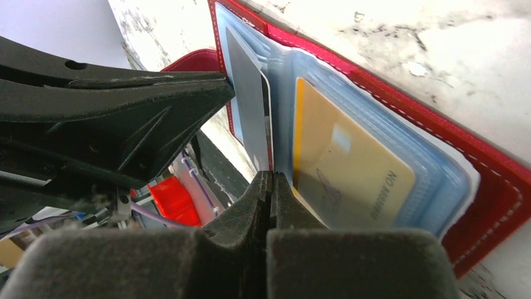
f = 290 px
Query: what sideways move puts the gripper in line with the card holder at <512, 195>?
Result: 5.7 centimetres right.
